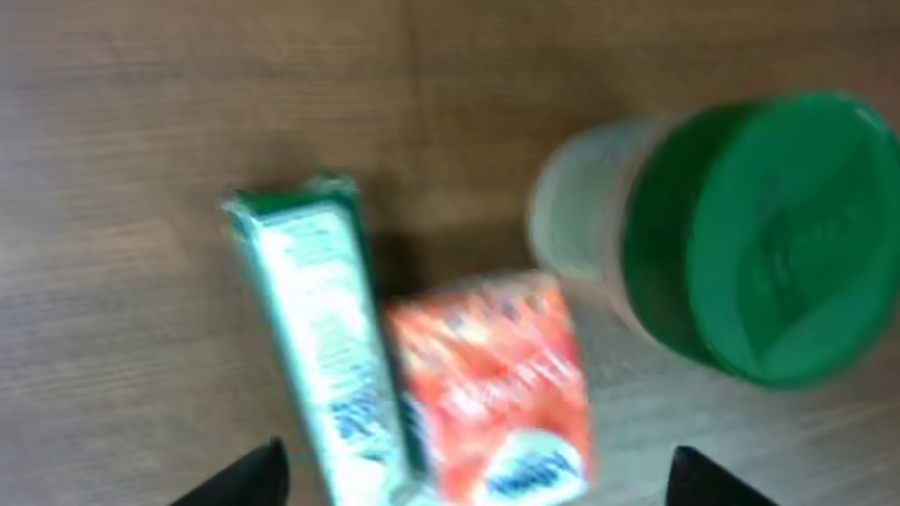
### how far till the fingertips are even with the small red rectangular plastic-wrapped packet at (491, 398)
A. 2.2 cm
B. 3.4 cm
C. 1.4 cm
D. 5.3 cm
D

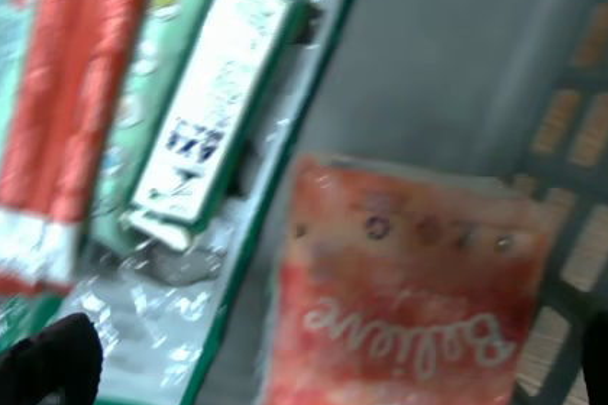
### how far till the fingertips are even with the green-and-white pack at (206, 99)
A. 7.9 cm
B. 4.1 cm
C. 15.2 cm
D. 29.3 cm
A

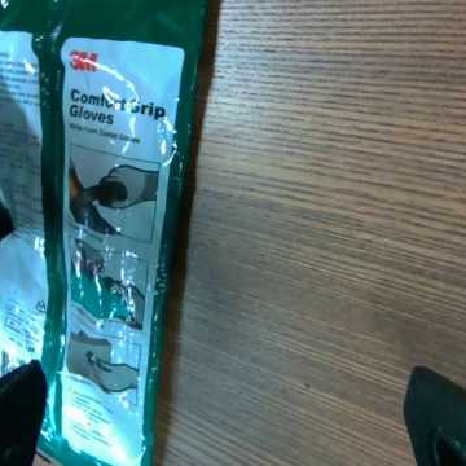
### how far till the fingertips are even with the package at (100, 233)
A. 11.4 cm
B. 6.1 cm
A

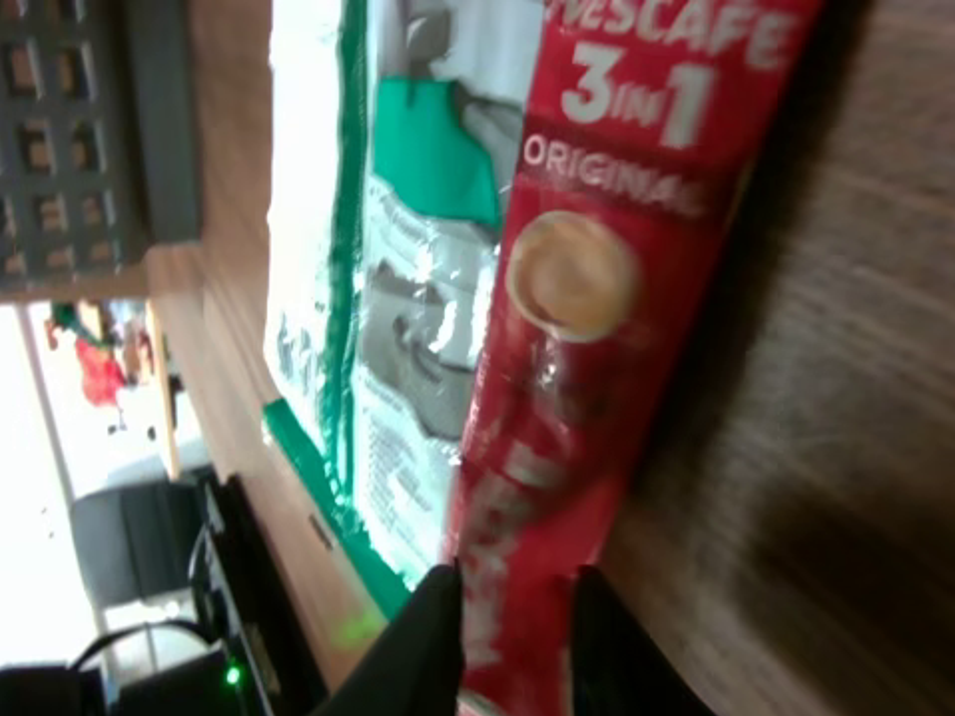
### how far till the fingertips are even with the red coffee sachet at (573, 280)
0.8 cm

